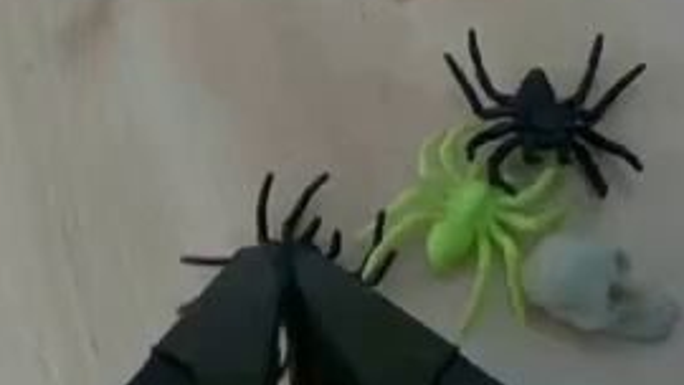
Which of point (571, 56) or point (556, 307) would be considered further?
point (571, 56)

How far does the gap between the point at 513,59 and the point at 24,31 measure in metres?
0.100

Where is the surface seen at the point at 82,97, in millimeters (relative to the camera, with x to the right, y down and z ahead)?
(-51, -19, 156)

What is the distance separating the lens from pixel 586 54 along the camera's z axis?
14.2 cm

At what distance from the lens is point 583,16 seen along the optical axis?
145 mm

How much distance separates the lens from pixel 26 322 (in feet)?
0.454

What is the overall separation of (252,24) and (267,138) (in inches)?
1.01

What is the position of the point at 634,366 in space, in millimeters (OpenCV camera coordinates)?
(39, 23, 121)

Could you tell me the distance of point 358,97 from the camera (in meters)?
0.146

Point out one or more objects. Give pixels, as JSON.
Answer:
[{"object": "black spider", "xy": [292, 226]}]

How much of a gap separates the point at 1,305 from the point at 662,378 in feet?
0.345

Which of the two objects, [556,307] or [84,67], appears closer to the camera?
[556,307]

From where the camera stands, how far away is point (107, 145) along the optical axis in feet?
0.494

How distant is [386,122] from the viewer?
0.470 feet

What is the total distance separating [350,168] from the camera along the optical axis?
0.140 meters

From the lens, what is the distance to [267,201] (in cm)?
14.1

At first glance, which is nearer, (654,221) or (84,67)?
(654,221)

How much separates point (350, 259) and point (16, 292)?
0.196 feet
